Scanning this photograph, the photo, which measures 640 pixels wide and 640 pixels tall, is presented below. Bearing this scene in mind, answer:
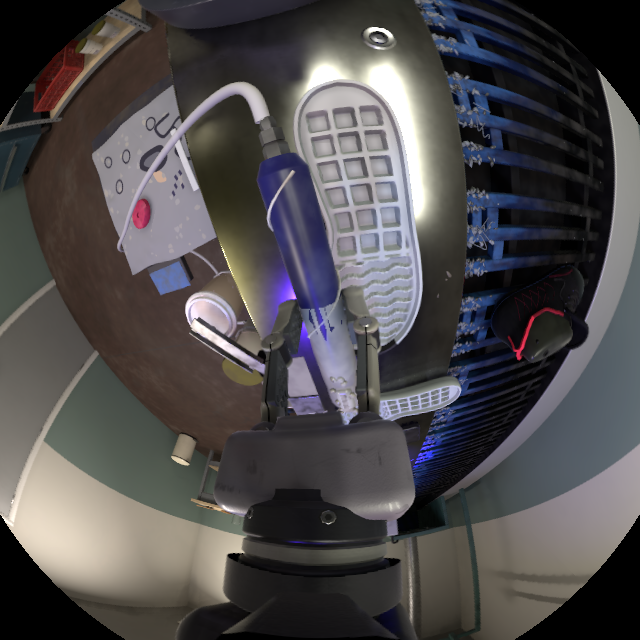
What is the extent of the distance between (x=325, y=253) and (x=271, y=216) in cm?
3.3

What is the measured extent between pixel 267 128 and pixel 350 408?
203 millimetres

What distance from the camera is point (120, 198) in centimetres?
26.8

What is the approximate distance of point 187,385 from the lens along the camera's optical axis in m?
1.580

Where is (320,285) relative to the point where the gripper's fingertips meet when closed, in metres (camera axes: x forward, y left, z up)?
(-0.012, 0.001, 0.017)

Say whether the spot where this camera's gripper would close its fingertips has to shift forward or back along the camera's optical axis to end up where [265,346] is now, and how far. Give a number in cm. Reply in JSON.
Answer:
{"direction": "back", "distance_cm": 2.3}

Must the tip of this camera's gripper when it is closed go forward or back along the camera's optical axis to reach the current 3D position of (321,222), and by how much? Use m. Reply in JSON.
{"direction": "back", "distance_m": 0.024}

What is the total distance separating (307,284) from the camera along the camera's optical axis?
4.61 inches

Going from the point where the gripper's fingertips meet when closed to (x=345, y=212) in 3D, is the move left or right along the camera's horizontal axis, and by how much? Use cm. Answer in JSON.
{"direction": "right", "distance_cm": 1.9}

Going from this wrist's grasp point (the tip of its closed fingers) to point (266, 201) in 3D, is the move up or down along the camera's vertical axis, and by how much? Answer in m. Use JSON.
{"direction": "up", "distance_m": 0.056}

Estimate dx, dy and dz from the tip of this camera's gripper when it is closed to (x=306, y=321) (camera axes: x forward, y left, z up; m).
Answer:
(0.006, 0.009, -0.002)

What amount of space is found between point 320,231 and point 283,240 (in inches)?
0.74

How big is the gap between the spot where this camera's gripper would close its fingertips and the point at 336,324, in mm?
10

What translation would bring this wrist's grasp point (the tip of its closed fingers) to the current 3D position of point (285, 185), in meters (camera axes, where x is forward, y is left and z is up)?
(-0.041, 0.016, 0.059)

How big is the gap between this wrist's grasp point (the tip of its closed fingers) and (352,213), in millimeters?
85

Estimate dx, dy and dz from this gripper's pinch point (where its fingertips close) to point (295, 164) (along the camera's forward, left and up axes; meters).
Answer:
(-0.044, 0.012, 0.069)

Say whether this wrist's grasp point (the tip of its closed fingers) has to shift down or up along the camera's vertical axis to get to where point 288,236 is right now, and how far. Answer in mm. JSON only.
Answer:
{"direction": "up", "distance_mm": 39}

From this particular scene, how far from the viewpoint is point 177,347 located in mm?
1328

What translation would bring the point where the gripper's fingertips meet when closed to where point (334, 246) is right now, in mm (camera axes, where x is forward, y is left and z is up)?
(42, -10, 57)

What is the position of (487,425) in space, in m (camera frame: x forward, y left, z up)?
(0.453, -0.462, -0.291)
